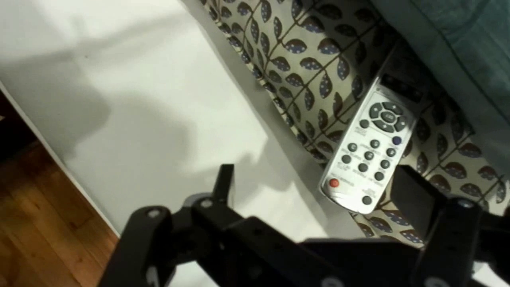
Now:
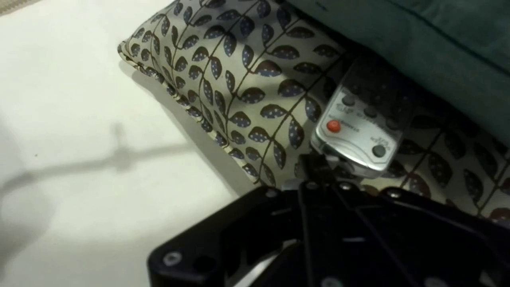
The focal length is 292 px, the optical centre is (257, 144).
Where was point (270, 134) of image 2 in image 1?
[304, 82]
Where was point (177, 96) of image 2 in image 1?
[219, 22]
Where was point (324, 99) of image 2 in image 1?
[354, 62]
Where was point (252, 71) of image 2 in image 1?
[299, 23]
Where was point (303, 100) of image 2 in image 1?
[337, 59]
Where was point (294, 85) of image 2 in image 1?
[332, 44]
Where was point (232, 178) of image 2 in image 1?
[257, 102]
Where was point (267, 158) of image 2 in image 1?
[298, 100]
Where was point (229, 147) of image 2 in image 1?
[264, 80]
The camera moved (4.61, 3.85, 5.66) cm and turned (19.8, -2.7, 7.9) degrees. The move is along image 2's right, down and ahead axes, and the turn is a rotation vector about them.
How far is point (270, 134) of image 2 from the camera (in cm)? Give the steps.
Match in image 1: (304, 82)
Lens distortion: small
With the camera's turn undone = (304, 82) rotated by (-19.8, 2.7, -7.9) degrees = (315, 177)
Shift in x = 315 - 270 = 45 px
Pixels from centre = 315 - 257 = 58 px
Depth = (focal length * move right - pixels from centre * move ahead) / shift = (292 * 4.61 - 58 * 5.66) / 45 = (1346.12 - 328.28) / 45 = 1017.84 / 45 = 22.6 cm
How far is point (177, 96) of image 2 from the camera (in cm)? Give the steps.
Match in image 1: (219, 22)
Lens distortion: small
With the camera's turn undone = (219, 22) rotated by (-19.8, 2.7, -7.9) degrees = (227, 134)
Shift in x = 227 - 177 = 50 px
Pixels from centre = 227 - 257 = -30 px
Depth = (focal length * move right - pixels from centre * move ahead) / shift = (292 * 4.61 - (-30) * 5.66) / 50 = (1346.12 - (-169.8)) / 50 = 1515.92 / 50 = 30.3 cm
